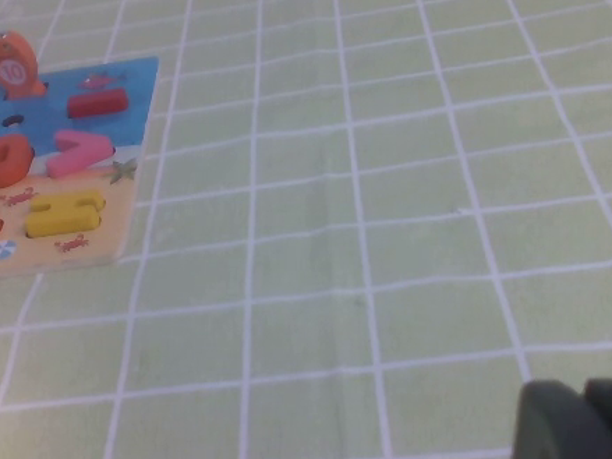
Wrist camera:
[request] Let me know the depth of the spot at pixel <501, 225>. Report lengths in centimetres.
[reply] 35 centimetres
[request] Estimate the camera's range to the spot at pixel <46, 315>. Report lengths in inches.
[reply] 14 inches
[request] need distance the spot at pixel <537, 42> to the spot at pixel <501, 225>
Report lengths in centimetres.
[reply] 15 centimetres
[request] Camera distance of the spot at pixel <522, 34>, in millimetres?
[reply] 471 millimetres
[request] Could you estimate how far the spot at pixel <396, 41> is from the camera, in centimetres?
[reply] 49 centimetres
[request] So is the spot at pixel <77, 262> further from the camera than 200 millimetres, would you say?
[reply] Yes
